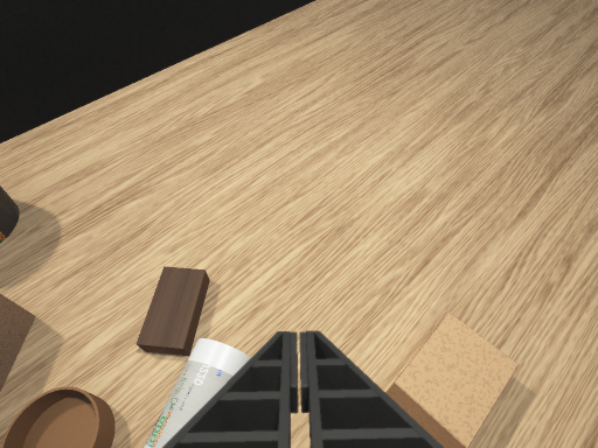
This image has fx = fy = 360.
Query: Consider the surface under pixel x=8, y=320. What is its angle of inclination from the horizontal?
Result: Around 90°.
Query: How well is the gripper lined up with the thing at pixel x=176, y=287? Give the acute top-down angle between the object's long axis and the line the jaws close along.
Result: Around 83°.
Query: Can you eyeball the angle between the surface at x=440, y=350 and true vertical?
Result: Around 90°.
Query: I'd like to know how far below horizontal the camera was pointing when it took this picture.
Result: Around 54°.
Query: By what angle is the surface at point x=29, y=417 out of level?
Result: Around 89°.
